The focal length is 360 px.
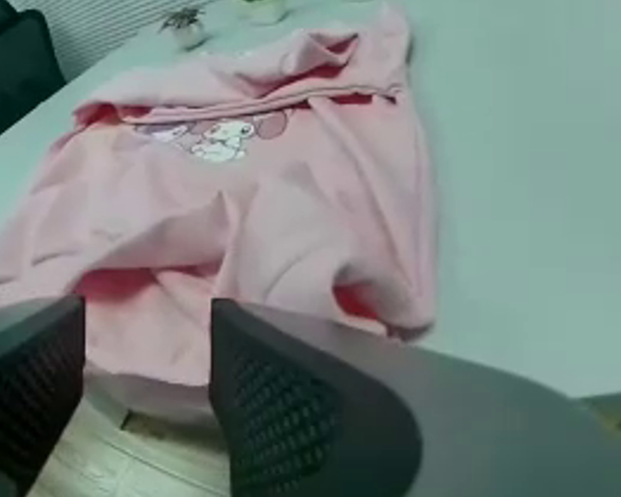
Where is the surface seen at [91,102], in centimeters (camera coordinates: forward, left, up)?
(34.3, 25.0, 16.5)

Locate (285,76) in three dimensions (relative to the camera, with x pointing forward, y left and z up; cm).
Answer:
(29.6, 1.4, 14.6)

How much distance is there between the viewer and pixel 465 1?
375 mm

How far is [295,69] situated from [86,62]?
1354mm

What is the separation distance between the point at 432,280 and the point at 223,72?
0.900ft

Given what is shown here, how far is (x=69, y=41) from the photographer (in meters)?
1.05

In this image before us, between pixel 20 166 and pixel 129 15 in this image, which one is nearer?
pixel 20 166

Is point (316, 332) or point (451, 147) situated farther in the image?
point (451, 147)

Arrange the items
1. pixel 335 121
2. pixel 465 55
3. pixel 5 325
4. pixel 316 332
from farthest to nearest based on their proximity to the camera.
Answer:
1. pixel 465 55
2. pixel 335 121
3. pixel 316 332
4. pixel 5 325

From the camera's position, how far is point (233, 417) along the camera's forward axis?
11.8 cm

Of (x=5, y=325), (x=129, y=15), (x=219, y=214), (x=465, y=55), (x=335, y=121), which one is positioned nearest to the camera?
(x=5, y=325)

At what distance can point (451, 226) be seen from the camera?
0.19 meters

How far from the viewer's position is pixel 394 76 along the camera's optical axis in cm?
27.3

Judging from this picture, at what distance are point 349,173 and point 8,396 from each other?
0.641ft

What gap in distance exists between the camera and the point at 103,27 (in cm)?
100.5

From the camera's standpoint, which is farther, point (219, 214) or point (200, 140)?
point (200, 140)

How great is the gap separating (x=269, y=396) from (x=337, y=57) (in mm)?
280

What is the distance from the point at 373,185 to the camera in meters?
0.20

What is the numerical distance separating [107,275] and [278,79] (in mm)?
225

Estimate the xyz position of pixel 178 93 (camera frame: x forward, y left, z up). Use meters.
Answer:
(0.336, 0.130, 0.160)

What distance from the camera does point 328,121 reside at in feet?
0.84

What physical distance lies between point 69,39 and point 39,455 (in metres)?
1.57

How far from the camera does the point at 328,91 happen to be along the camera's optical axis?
11.01 inches
